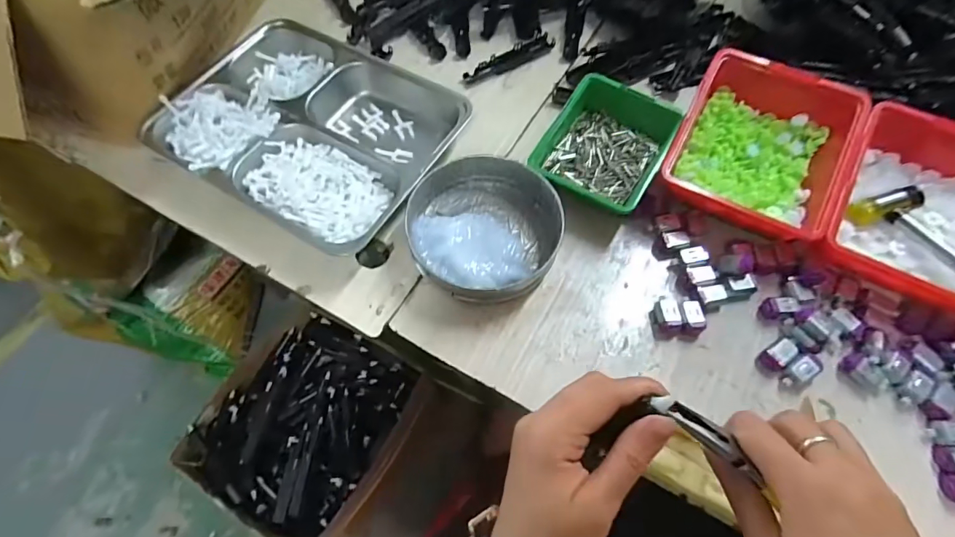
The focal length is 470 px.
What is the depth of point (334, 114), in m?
0.475
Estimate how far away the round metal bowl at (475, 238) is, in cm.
43.9
